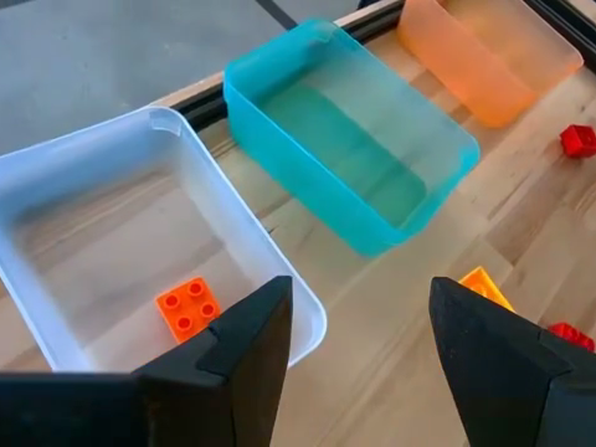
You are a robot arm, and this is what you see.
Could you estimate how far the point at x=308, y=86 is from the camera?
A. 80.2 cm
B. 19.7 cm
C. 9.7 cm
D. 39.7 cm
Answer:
D
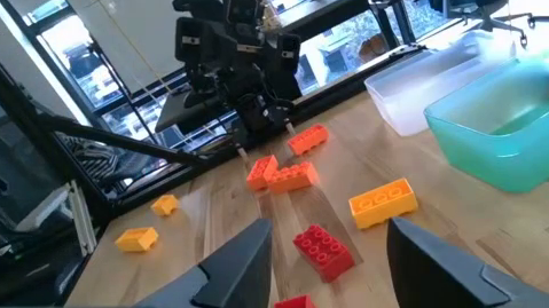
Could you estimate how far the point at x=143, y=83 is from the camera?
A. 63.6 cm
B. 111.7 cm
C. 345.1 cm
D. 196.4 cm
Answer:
C
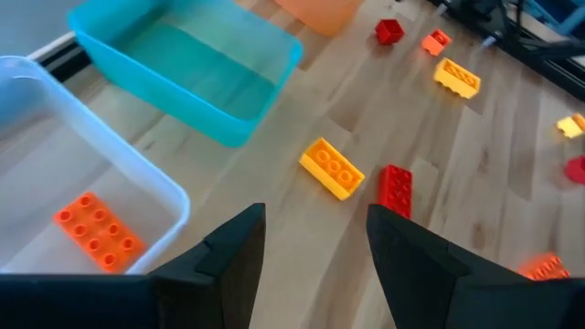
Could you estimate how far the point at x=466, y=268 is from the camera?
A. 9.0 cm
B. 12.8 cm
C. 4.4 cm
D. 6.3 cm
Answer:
D
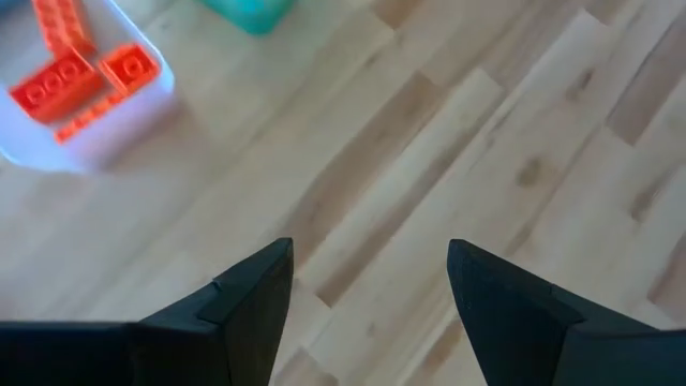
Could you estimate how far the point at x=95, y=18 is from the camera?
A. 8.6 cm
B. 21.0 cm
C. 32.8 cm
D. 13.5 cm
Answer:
C
